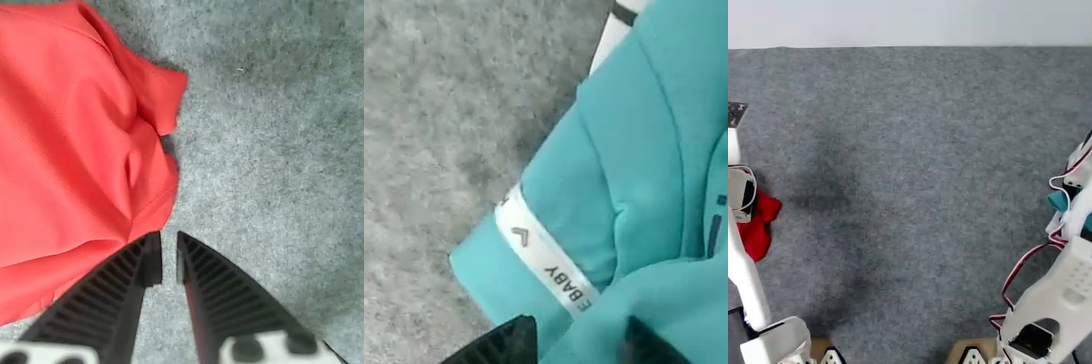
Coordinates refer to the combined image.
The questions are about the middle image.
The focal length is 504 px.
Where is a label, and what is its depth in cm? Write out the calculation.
Location: (546, 260)
Edge pixels: (503, 200), (584, 310)
Size in pixels = √((584 - 503)² + (310 - 200)²) = 137 px
True size ≈ 3.6 cm
Depth = focal length · true size / size in pixels = 504 · 3.6 / 137 = 13.2 cm
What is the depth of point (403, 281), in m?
0.190
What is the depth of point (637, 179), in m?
0.119
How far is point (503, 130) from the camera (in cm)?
16.1
